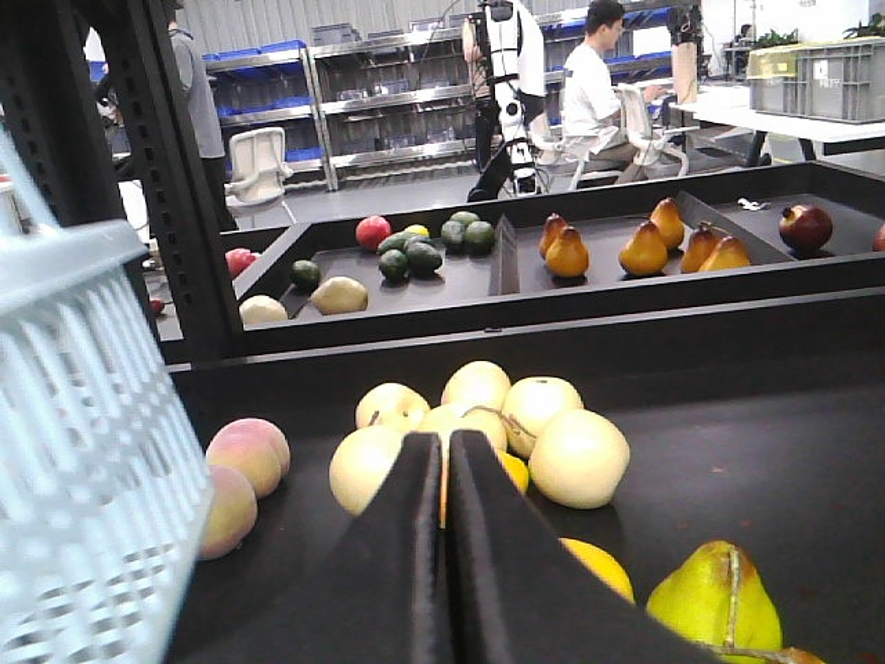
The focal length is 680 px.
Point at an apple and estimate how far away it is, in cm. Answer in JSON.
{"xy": [806, 224], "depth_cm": 109.7}
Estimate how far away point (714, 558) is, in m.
0.39
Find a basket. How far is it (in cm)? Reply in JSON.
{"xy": [105, 490], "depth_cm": 31.2}
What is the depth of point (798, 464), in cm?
60.3
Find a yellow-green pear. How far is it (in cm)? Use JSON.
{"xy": [714, 602], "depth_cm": 38.3}
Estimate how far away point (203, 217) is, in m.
0.84
